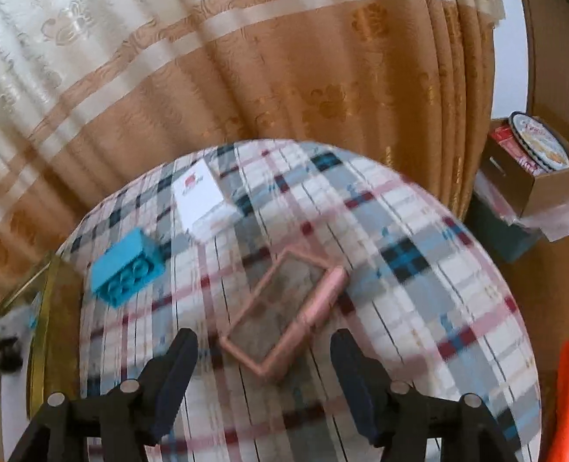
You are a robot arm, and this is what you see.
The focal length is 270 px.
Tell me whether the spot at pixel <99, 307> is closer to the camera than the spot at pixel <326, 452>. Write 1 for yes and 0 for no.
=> 0
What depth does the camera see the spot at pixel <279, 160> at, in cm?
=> 24 centimetres or so.
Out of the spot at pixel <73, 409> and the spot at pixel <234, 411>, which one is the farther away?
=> The spot at pixel <234, 411> is further.
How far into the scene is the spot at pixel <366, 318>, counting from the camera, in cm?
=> Around 13 centimetres.
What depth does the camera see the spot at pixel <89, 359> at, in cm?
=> Estimated at 17 centimetres.
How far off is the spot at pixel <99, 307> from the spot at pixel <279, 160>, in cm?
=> They're about 22 centimetres apart.
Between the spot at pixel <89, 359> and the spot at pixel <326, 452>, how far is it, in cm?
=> Close to 21 centimetres.
